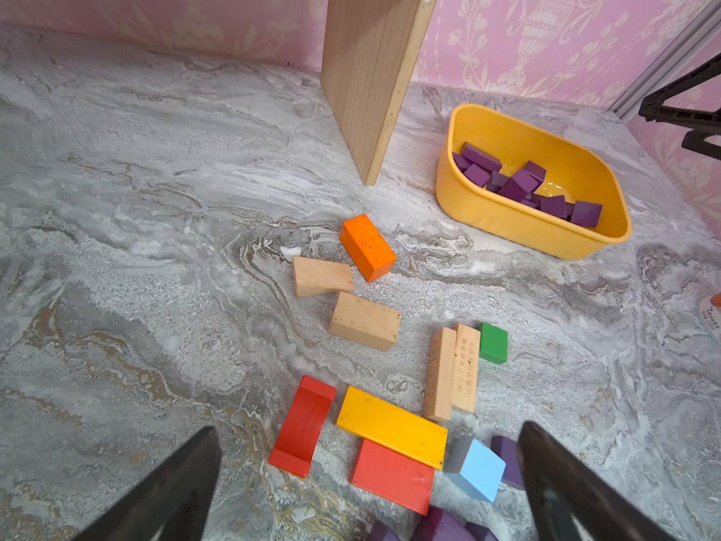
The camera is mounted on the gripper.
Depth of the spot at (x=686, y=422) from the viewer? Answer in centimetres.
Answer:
That's 32.4 cm.
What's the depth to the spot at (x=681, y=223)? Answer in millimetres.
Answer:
I'd estimate 507 mm.
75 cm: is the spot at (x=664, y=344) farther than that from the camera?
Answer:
nope
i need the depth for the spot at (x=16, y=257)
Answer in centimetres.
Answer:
26.0 cm from the camera.
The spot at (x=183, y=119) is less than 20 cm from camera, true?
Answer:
nope
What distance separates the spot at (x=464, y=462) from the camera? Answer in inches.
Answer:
Its depth is about 9.1 in.
